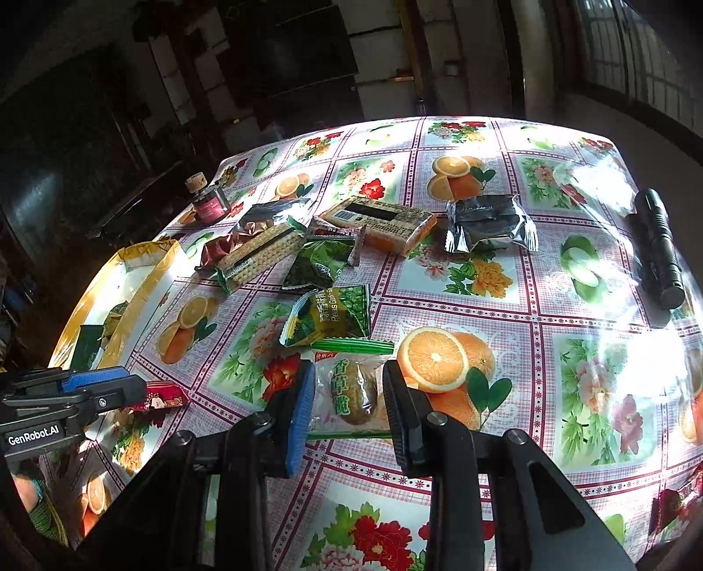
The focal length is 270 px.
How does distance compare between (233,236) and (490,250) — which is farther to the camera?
(233,236)

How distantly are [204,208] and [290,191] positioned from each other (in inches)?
5.90

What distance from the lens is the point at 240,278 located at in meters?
0.26

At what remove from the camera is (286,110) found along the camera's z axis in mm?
2009

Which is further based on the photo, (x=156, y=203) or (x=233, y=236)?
(x=156, y=203)

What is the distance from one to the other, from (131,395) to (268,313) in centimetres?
13.5

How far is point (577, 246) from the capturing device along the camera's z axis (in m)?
0.19

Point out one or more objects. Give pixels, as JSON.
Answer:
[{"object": "clear olive packet", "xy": [352, 391]}]

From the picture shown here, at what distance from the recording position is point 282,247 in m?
0.27

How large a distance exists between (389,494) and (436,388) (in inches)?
2.72

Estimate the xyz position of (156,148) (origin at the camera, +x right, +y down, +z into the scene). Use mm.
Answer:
(-2385, -1844, 2344)

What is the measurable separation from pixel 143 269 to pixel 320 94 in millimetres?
2260

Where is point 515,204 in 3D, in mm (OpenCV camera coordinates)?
(152, -84, 202)

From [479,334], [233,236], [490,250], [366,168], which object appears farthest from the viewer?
[366,168]

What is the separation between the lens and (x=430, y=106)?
1.62 metres

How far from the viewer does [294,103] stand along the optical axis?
1945 mm

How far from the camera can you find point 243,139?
230.4 centimetres

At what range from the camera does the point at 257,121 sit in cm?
213.2
